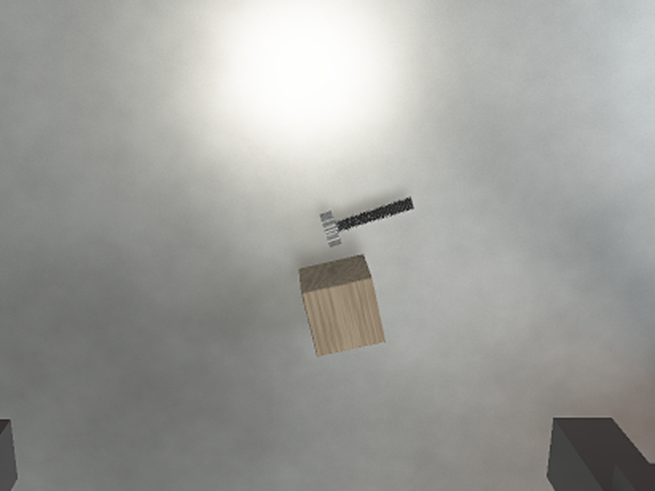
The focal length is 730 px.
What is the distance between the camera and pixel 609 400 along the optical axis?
46.5 centimetres

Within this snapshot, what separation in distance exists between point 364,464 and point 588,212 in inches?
8.12

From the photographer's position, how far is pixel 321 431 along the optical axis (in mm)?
458

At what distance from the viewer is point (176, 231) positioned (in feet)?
1.344

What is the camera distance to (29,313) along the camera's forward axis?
1.375 feet

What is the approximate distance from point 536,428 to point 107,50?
341mm

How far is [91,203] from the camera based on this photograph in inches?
15.77

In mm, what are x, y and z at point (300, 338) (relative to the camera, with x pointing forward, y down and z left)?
(437, 56, 16)

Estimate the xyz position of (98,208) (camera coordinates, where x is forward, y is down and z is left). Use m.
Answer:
(0.402, -0.021, 0.129)

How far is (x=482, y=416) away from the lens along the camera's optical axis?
463mm

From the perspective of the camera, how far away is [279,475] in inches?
18.38

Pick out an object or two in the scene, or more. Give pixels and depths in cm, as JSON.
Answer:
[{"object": "bolt", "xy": [360, 219], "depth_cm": 40.3}, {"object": "cube", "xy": [341, 305], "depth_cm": 39.0}]

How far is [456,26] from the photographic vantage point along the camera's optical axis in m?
0.385
